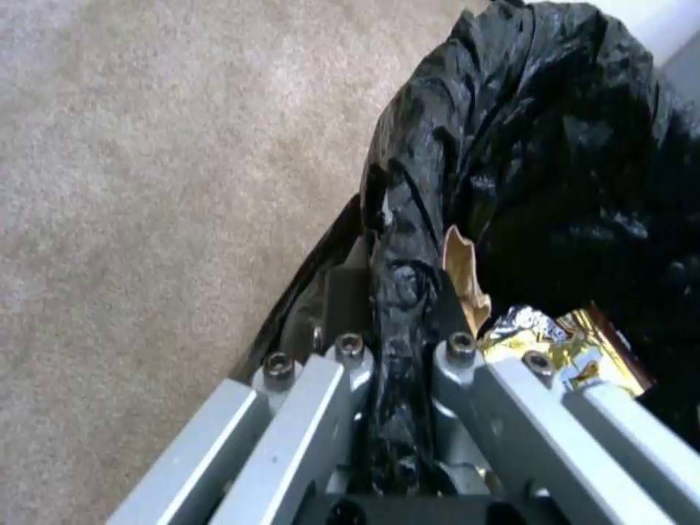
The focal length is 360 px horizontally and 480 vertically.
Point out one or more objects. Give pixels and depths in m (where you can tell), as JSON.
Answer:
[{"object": "crumpled tan scrap", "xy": [464, 280]}, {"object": "shiny gold-brown foil wrapper", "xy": [566, 345], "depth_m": 0.208}]

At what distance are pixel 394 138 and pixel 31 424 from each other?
0.30 metres

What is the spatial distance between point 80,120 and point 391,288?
14.95 inches

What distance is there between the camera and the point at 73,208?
0.31 meters

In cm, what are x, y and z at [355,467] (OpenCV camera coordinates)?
(0.1, 3.9, 8.9)

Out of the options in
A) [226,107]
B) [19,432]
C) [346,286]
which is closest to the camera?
[346,286]

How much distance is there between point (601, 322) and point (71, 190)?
419 millimetres

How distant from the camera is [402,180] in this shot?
113 millimetres

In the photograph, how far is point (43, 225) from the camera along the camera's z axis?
29.5 centimetres

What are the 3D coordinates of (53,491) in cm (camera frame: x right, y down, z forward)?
(-20.6, 12.0, 24.3)

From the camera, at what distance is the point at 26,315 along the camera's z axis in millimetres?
269

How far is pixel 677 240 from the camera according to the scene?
183 millimetres

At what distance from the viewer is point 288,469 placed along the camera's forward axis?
0.201ft

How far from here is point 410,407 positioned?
0.09 m

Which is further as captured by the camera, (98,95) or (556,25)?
(98,95)

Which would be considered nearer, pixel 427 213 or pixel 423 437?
pixel 423 437

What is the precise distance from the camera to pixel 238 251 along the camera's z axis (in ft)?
1.23

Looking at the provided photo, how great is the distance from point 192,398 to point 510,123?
28.7 cm
